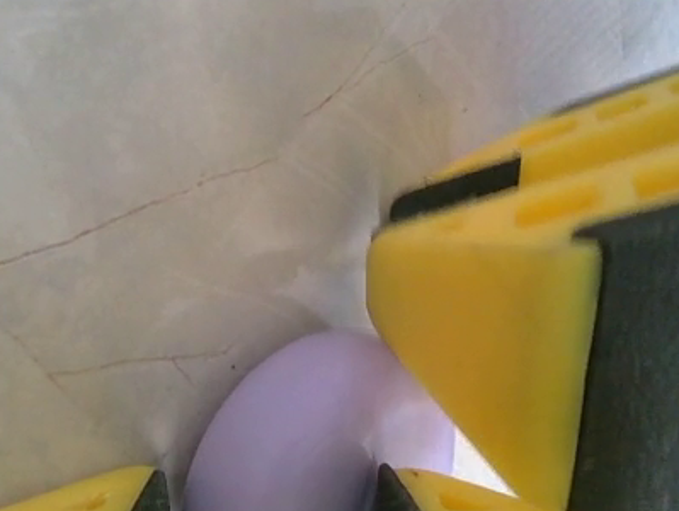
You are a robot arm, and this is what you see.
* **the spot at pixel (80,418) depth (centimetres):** 8
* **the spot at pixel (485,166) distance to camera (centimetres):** 11
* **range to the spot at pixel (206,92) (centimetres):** 8
